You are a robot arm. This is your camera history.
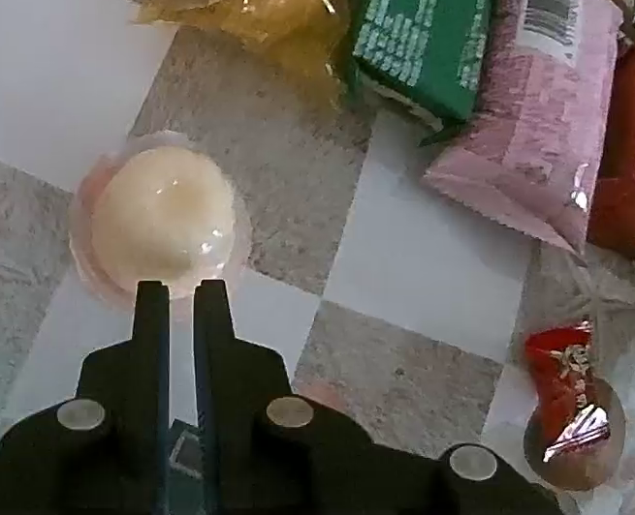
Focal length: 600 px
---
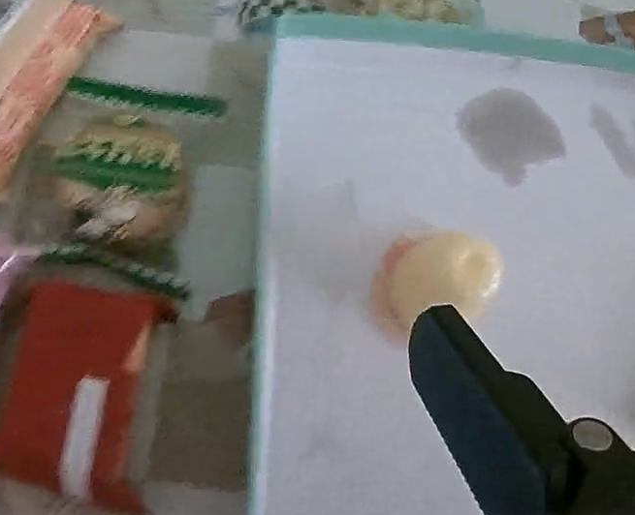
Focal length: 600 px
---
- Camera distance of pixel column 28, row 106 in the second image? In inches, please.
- Roughly 8 in.
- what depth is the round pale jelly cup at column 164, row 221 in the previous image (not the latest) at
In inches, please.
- Roughly 6 in.
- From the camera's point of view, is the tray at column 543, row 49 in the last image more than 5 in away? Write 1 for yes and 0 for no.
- 1
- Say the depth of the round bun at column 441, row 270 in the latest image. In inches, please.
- Roughly 8 in.
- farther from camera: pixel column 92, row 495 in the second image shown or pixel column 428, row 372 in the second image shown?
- Pixel column 92, row 495 in the second image shown.
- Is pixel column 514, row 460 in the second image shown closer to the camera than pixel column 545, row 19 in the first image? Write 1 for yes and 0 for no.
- 1
